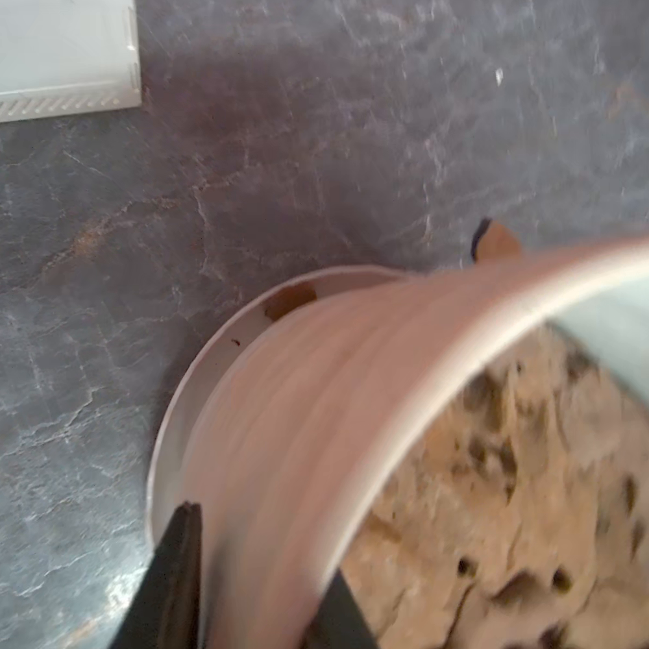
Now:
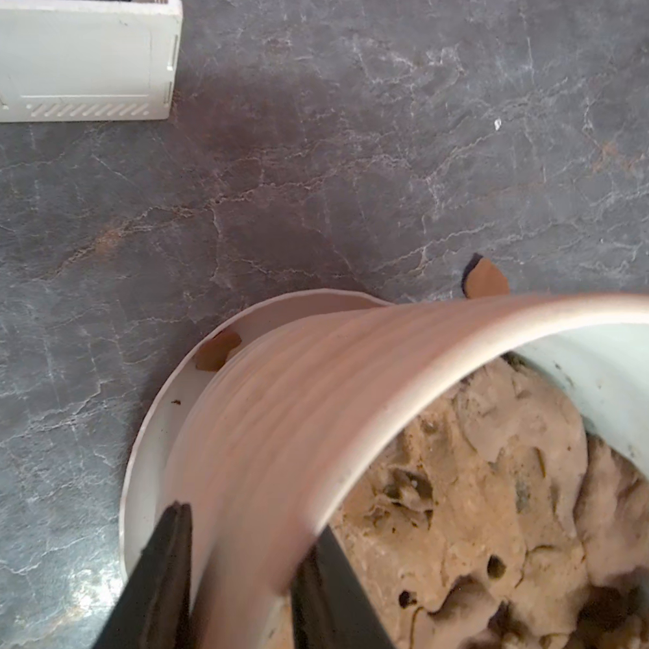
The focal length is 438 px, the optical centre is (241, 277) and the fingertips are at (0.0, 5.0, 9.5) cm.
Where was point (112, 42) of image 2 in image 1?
[61, 23]
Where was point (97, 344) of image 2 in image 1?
[84, 350]
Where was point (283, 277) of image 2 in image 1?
[278, 262]
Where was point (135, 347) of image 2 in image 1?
[125, 350]
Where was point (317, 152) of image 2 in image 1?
[304, 125]
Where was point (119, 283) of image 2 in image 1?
[103, 284]
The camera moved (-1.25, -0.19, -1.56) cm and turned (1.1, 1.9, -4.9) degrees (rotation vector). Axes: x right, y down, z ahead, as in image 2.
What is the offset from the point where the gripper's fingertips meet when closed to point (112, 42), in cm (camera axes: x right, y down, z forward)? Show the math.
Match in image 1: (61, 23)
Lens distortion: small
With the camera's turn undone = (61, 23) rotated by (-1.1, -1.9, 4.9) degrees = (68, 16)
Disparity in x = 68 - 112 = -44 px
Pixels from centre = 68 - 241 = -173 px
Depth = (focal length × move right - pixels from centre × move ahead) / disparity = (438 × (-1.25) - (-173) × (-1.56)) / (-44) = (-547.5 - 269.88) / (-44) = -817.38 / (-44) = 18.6 cm
Right of the camera ≈ -5.5 cm
Down from the camera ≈ -9.4 cm
Offset = (right, down, depth) - fingertips = (-5.5, -9.4, 18.6) - (0.0, 5.0, 9.5) = (-5.5, -14.4, 9.1) cm
Would closing now pinch that exact spot? no
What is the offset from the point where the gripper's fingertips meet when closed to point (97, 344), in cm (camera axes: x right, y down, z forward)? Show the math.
Match in image 1: (84, 350)
Lens distortion: small
With the camera's turn undone = (84, 350) rotated by (-1.1, -1.9, 4.9) degrees = (61, 345)
Disparity in x = 61 - 97 = -36 px
Pixels from centre = 61 - 241 = -180 px
Depth = (focal length × move right - pixels from centre × move ahead) / disparity = (438 × (-1.25) - (-180) × (-1.56)) / (-36) = (-547.5 - 280.8) / (-36) = -828.3 / (-36) = 23.0 cm
Right of the camera ≈ -7.6 cm
Down from the camera ≈ 3.3 cm
Offset = (right, down, depth) - fingertips = (-7.6, 3.3, 23.0) - (0.0, 5.0, 9.5) = (-7.6, -1.7, 13.5) cm
Would closing now pinch that exact spot? no
